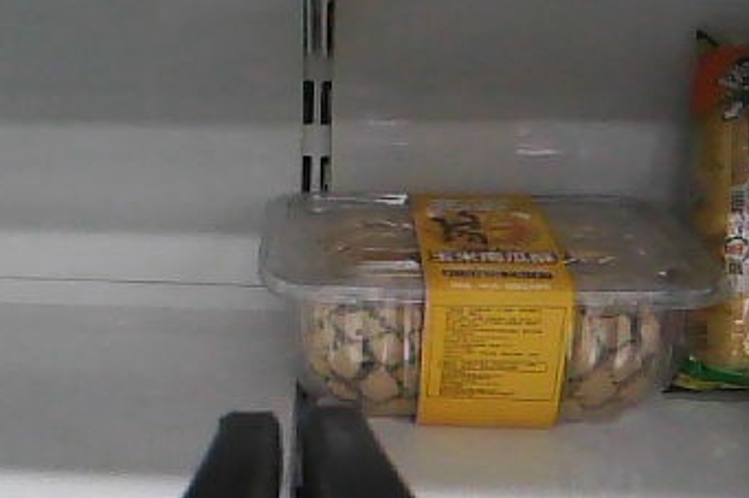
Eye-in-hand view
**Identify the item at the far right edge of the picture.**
It is a partly visible food package with orange and green parts.

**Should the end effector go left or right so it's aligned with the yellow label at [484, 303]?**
Right, no doubt.

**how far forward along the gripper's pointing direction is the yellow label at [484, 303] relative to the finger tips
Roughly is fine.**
About 380 mm, forward only.

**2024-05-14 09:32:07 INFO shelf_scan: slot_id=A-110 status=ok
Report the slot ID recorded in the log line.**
The slot ID is A-110.

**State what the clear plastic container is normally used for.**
Holding and displaying packaged food

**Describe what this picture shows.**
A gripper's dark fingers reach toward a clear plastic tub of beige snack pieces with a yellow band, sitting on a white shelf beside another package.

